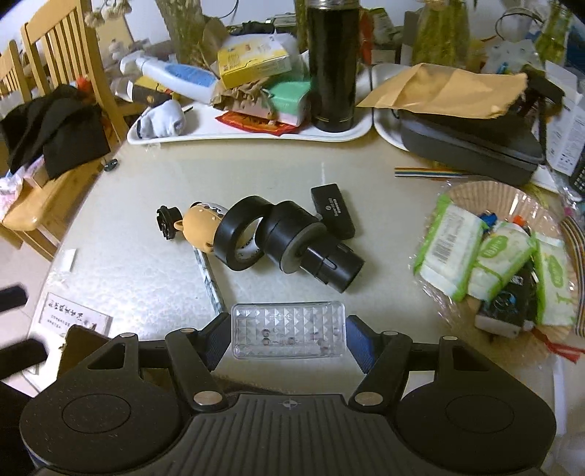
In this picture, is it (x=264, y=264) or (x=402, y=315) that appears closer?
(x=402, y=315)

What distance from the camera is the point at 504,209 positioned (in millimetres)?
268

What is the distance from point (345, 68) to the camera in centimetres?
27.9

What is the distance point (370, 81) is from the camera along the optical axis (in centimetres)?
42.2

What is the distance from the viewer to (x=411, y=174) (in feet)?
1.04

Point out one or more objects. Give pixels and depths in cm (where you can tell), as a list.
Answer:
- small black ribbed plug (166, 222): 28.3 cm
- brown envelope (446, 92): 23.3 cm
- black stepped cylinder (311, 249): 23.8 cm
- black tape roll (241, 238)
- clear faceted plastic case (289, 322)
- tall black flask (331, 66): 27.8 cm

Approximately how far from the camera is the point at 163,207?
11.35 inches

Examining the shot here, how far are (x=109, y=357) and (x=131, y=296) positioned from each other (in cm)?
25.0

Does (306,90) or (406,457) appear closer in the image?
(406,457)

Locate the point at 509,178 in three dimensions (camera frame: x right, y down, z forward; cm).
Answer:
(27.4, -9.4, 25.1)

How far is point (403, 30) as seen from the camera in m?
0.50

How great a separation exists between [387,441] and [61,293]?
0.43m

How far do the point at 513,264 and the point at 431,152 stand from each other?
0.16m

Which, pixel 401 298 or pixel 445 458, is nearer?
pixel 445 458

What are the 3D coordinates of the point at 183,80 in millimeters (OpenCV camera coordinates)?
(-186, -306, 387)

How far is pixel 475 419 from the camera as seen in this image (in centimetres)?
4.3

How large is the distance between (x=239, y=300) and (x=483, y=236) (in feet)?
0.88

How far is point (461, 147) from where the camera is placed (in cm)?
25.4
